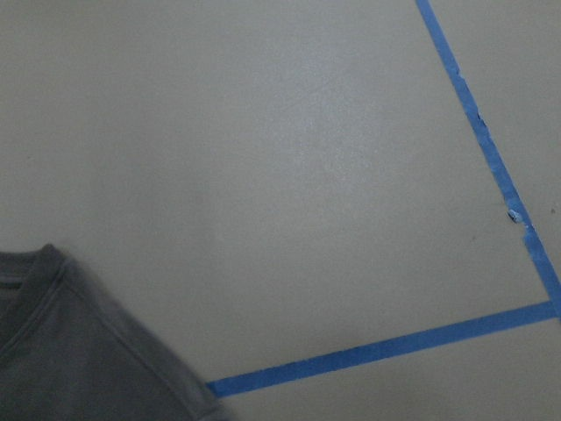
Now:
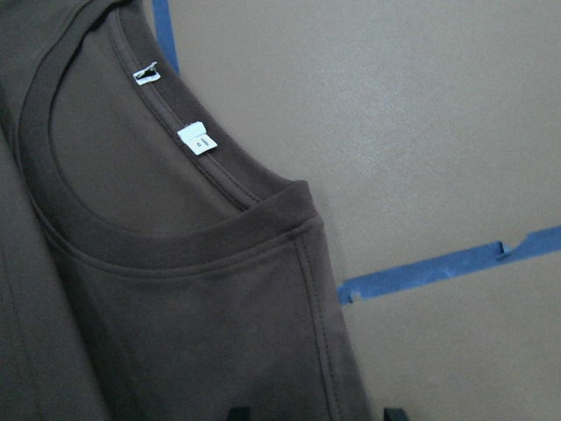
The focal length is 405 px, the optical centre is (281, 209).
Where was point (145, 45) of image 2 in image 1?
out of view
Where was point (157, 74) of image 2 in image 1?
out of view
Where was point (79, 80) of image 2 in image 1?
out of view
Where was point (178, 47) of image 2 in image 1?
out of view
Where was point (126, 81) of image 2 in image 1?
out of view
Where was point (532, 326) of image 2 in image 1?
out of view
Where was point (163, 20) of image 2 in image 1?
out of view
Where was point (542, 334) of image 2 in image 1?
out of view
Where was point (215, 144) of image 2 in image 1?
out of view
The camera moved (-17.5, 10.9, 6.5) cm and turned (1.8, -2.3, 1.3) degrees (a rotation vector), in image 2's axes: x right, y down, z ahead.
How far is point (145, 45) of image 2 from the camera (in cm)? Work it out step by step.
Match in image 1: out of view, so can't triangulate
Estimated depth ~ 24.0 cm
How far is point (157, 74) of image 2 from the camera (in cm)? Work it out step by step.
Match in image 1: out of view, so can't triangulate
Estimated depth ~ 22.9 cm
